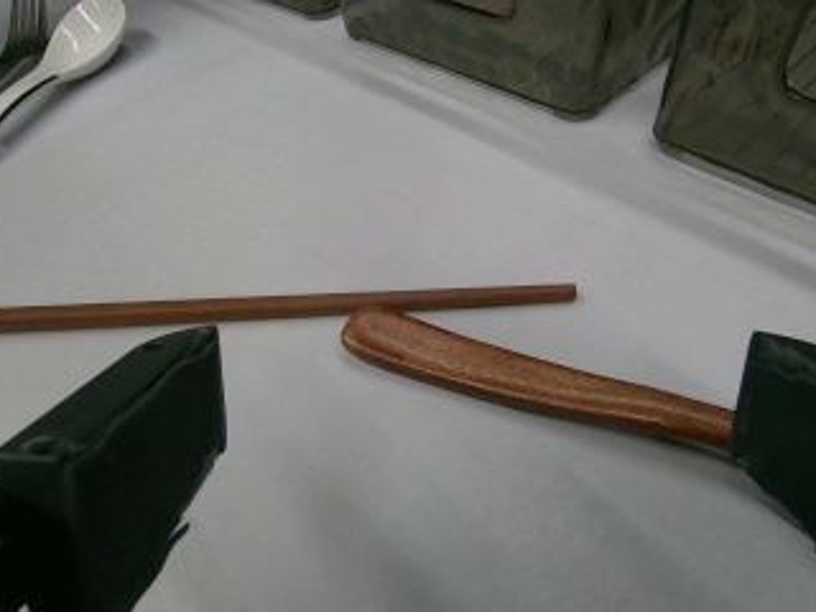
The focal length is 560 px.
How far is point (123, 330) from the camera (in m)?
0.171
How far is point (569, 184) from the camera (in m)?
0.192
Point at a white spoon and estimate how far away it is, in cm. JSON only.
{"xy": [85, 42], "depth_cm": 29.4}
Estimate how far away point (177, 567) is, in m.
0.122
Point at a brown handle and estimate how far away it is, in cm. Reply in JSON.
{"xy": [498, 376], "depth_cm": 13.9}
